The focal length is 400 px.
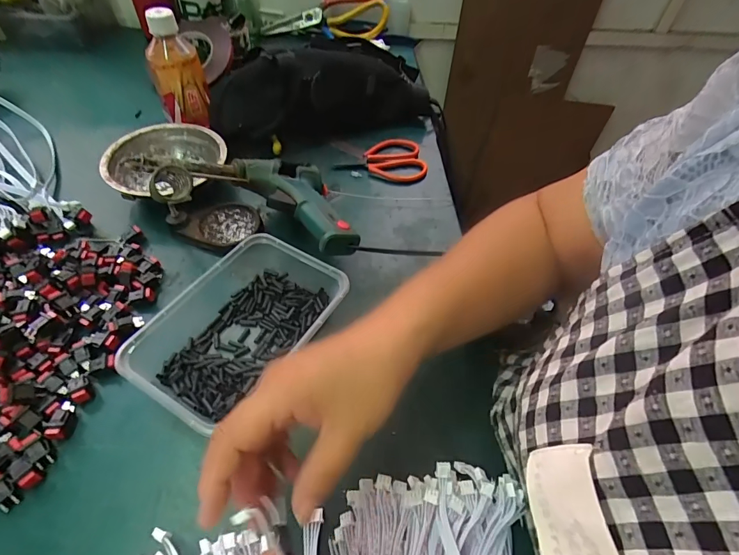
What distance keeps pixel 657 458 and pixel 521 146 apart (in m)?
0.79

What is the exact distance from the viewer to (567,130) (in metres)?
0.81

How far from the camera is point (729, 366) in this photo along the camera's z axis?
0.15m

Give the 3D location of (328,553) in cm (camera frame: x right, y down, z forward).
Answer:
(-2.6, 17.3, 25.4)

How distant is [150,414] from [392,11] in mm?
606

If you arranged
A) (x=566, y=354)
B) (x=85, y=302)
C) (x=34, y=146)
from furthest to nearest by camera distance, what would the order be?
(x=34, y=146), (x=85, y=302), (x=566, y=354)

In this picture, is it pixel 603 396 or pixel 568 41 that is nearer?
pixel 603 396

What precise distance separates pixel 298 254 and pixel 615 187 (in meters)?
0.25

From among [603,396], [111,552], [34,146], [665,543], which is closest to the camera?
[665,543]

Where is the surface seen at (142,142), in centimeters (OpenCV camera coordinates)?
(-26.3, -15.7, 46.7)

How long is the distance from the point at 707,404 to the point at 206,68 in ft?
2.15

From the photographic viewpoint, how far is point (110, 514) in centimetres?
26.6

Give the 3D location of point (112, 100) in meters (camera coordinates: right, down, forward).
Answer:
(-0.427, -0.295, 0.672)

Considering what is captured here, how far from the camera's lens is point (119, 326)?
34.1cm

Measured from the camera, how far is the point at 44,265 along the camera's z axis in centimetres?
36.9

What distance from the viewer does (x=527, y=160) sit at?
86.0cm

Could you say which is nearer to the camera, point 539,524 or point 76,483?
point 539,524

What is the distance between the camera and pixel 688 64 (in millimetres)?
723

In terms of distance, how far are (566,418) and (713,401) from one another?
2.44 inches

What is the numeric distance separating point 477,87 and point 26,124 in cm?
67.6

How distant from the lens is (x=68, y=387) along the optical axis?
0.31m

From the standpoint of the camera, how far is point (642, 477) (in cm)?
16.3

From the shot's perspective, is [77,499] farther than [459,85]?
No
